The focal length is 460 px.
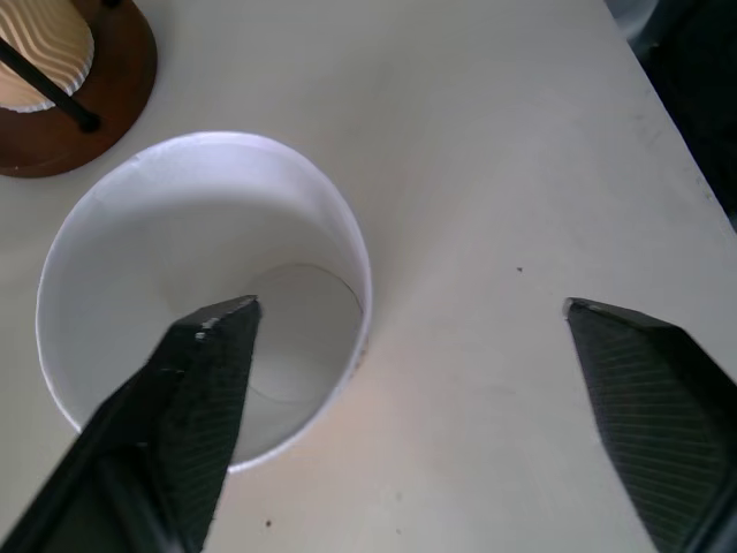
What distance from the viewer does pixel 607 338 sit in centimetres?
8.4

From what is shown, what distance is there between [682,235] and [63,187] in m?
0.25

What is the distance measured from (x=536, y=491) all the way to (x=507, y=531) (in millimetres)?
17

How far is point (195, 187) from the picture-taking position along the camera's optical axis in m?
0.12

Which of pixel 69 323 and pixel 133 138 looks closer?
pixel 69 323

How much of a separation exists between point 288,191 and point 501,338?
0.310ft

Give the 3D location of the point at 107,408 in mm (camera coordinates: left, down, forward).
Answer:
(35, 18, 61)

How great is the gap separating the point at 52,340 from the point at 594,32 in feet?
0.74

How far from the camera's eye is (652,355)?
0.07 metres

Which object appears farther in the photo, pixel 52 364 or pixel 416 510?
pixel 416 510

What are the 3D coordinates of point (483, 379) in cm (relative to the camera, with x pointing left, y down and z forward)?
(-4.2, 3.7, 16.5)

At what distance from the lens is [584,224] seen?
175mm

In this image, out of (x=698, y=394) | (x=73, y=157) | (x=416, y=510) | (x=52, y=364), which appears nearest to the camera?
(x=698, y=394)

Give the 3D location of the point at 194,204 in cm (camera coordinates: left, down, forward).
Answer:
(4.8, -2.1, 12.6)

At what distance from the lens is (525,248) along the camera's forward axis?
0.17 metres

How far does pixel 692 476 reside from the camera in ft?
0.21

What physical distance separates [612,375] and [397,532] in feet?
0.35

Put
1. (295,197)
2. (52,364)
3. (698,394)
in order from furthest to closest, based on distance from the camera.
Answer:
(295,197)
(52,364)
(698,394)

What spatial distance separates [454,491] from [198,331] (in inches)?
4.83

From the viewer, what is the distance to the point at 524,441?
158 millimetres

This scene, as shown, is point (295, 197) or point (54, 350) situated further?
point (295, 197)

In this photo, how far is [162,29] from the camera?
8.22 inches

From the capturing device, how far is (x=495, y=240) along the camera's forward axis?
6.93 inches
